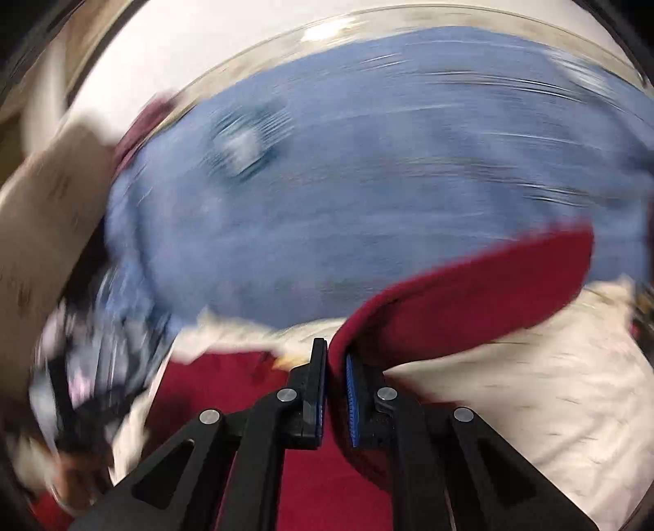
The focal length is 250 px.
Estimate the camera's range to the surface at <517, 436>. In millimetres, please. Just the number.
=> 162
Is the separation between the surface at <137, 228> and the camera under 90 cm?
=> yes
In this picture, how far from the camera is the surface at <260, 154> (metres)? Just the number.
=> 0.325
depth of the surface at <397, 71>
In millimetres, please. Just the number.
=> 235
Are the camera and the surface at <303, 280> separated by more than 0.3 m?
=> yes
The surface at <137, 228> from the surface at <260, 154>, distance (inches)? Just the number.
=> 14.4
